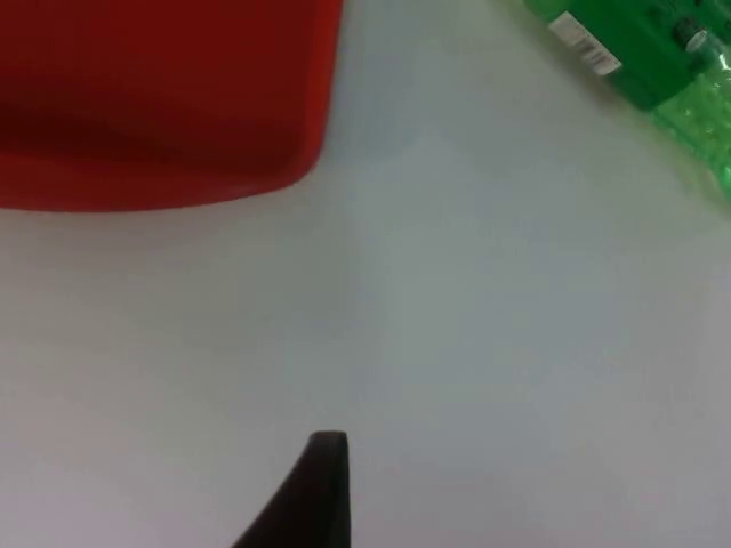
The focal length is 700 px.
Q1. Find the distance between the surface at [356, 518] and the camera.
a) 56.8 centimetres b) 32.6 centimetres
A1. b)

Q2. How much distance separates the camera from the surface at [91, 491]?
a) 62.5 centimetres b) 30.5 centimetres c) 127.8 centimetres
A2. b)

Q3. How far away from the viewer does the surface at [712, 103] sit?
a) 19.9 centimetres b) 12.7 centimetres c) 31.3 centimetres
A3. c)

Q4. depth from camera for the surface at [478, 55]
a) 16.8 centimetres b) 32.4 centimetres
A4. b)

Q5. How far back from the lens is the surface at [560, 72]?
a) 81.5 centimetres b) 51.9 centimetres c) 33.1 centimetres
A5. c)

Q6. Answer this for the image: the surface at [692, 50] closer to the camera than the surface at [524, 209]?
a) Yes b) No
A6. a)

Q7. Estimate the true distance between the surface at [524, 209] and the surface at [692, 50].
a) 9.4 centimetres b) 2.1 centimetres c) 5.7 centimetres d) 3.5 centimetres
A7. a)

